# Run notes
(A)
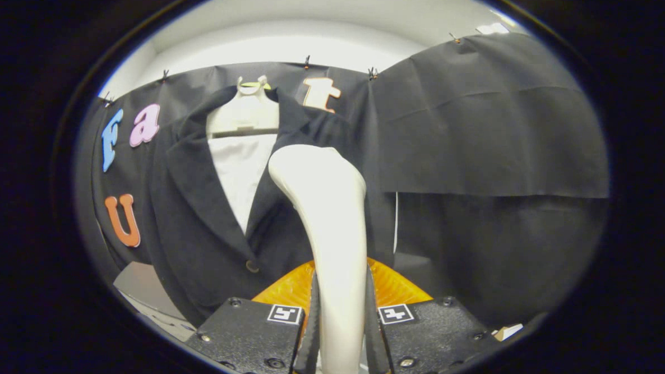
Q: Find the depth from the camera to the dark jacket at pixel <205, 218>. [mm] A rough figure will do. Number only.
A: 193
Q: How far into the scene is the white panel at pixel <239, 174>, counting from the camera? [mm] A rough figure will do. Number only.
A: 241
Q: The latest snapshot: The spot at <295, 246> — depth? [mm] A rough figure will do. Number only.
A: 249
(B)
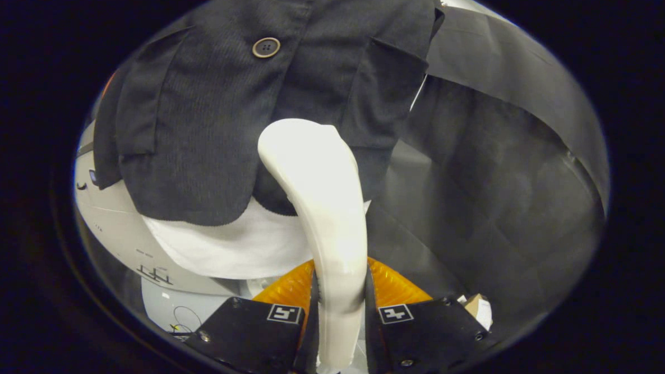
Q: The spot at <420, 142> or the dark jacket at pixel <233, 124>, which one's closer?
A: dark jacket at pixel <233, 124>
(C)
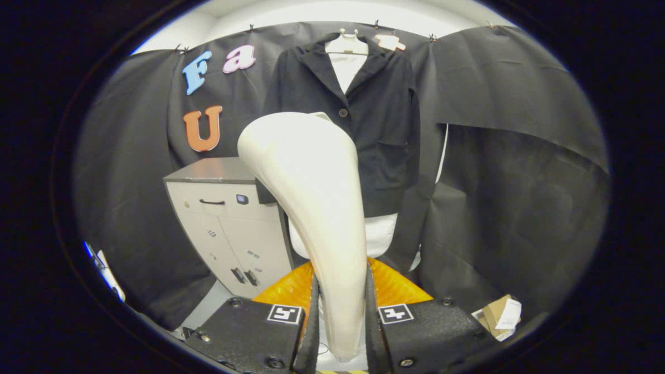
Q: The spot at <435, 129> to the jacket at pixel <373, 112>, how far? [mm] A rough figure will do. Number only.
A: 683
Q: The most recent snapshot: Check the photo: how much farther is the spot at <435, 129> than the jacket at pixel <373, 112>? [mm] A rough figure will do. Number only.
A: 458
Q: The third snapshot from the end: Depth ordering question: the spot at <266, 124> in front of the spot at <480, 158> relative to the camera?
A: Yes
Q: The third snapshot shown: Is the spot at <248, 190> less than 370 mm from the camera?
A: No
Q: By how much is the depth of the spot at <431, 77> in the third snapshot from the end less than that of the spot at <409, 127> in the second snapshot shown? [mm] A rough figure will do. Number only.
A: 206
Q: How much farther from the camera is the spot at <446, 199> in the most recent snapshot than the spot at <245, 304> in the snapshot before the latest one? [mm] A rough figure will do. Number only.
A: 819
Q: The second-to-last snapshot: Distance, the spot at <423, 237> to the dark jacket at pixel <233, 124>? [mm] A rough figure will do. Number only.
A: 769
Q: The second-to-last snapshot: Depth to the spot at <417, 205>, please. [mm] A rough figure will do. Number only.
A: 691
